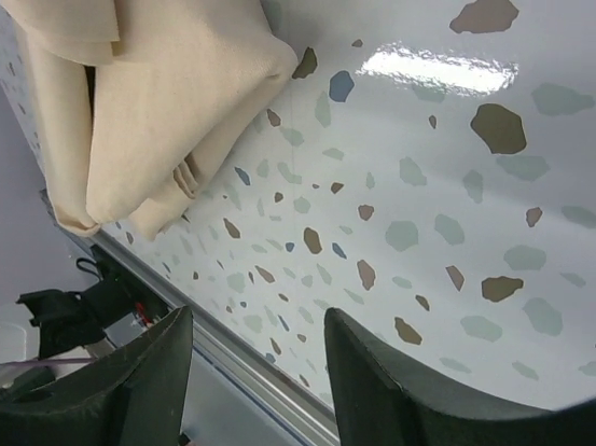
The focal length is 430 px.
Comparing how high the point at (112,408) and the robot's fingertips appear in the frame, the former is lower.
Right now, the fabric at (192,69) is 4 inches from the gripper tips.
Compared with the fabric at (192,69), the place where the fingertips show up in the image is lower.
